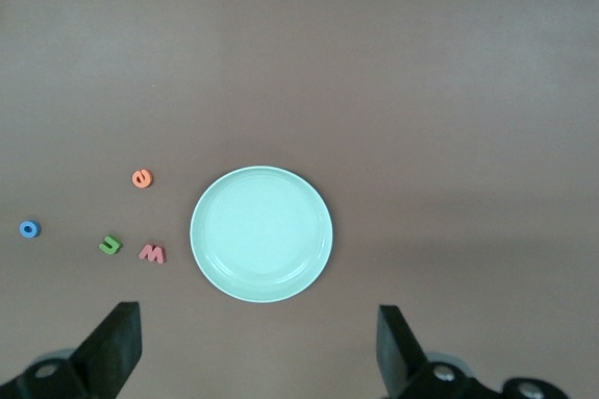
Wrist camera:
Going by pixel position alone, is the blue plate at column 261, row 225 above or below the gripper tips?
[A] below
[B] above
B
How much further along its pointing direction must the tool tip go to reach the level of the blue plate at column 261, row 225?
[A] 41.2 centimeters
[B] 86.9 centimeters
A
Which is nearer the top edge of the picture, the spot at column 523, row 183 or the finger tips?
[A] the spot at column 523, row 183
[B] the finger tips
A
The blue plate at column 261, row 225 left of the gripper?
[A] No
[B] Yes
B
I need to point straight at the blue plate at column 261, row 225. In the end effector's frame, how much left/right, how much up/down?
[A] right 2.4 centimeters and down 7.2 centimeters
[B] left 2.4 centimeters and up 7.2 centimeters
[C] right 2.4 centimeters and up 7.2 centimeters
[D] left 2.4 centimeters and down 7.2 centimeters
D
